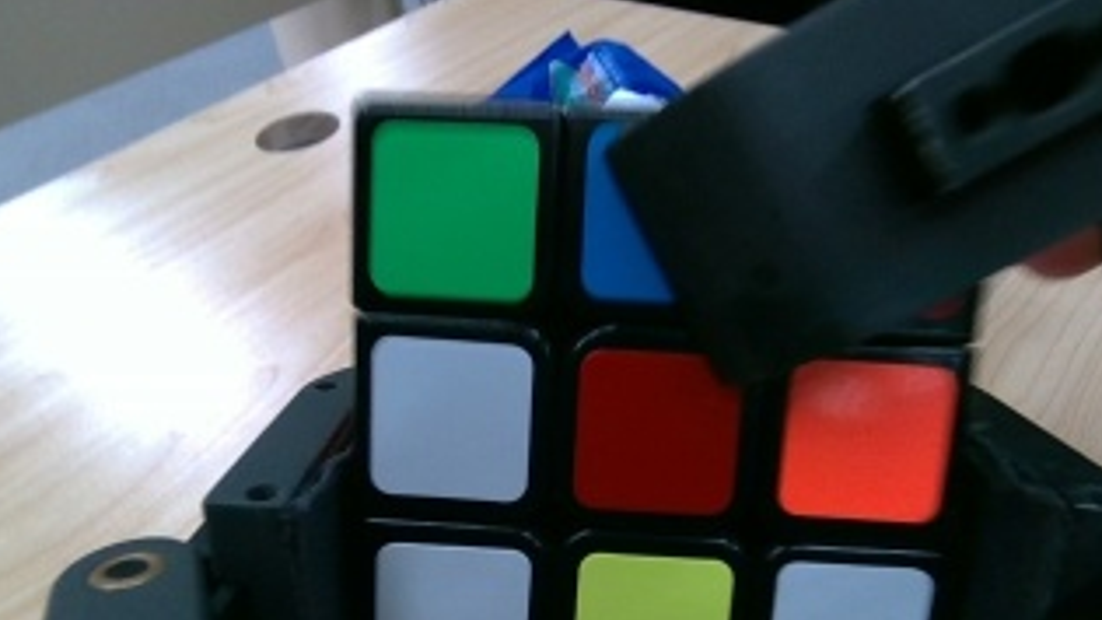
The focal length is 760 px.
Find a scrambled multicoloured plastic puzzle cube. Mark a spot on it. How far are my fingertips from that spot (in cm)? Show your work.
Where the fingertips would meet: pixel (623, 416), depth ~ 11.2 cm
Scrambled multicoloured plastic puzzle cube: pixel (652, 534), depth ~ 7.8 cm
Ahead = object depth - fingertip depth = 7.8 - 11.2 = -3.4 cm
Right of the fingertips ~ 0.0 cm
Down from the fingertips ~ 1.2 cm
Straight-line distance = sqrt(ahead**2 + right**2 + down**2) = sqrt((-3.4)**2 + 0.0**2 + 1.2**2) = 3.6 cm
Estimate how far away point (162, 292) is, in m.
0.337
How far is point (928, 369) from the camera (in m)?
0.071
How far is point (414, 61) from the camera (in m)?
0.496
